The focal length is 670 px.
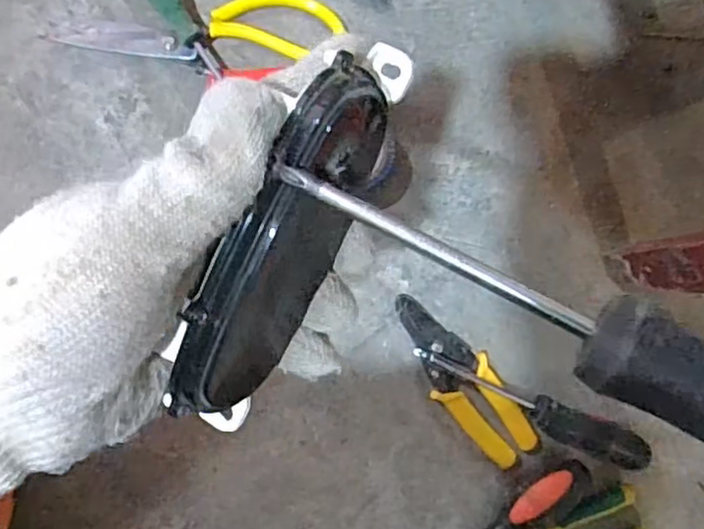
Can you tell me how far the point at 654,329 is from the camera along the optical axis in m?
0.17

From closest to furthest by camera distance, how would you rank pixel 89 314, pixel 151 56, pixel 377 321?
pixel 89 314
pixel 151 56
pixel 377 321

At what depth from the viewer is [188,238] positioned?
18.9 cm

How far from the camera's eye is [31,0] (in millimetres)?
480

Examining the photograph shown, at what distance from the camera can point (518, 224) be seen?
1.820 ft

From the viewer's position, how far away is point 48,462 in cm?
20.3

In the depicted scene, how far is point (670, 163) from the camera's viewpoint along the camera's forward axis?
1.886 ft

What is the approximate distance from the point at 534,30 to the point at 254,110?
42.3 cm

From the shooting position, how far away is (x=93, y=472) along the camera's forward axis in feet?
1.60

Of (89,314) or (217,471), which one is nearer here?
(89,314)

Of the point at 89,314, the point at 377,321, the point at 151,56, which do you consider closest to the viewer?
the point at 89,314

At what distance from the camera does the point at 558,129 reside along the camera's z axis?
1.821 ft

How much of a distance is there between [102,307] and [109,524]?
38.2 centimetres

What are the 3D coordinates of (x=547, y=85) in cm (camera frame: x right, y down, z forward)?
(16.2, -14.8, 55.2)

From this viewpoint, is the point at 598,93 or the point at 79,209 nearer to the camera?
the point at 79,209

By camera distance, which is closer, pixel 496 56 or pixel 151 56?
pixel 151 56

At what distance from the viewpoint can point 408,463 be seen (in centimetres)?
54.1

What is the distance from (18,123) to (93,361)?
0.35m

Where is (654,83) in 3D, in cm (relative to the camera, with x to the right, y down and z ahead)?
(25.3, -15.1, 55.7)

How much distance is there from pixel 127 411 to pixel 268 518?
13.29 inches

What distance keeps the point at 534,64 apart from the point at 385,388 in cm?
29.1

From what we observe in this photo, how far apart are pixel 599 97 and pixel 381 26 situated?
192 millimetres

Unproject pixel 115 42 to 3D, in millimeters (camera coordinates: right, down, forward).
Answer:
(-171, -160, 481)
